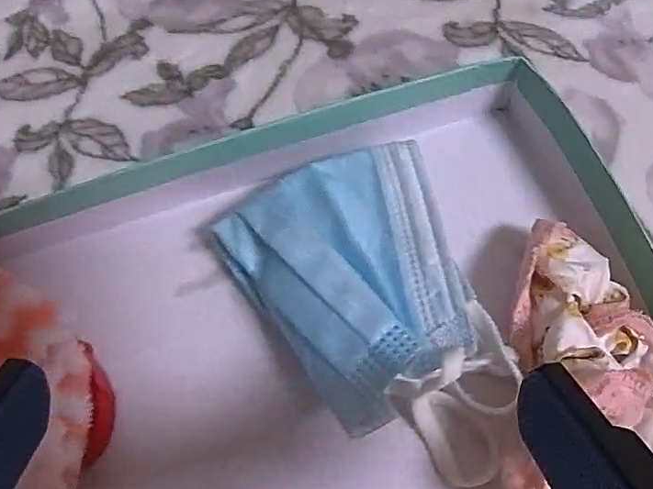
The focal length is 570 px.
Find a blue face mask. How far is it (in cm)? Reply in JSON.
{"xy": [337, 249], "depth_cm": 17.9}
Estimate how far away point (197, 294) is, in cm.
20.8
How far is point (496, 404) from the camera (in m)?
0.161
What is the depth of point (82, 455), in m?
0.165
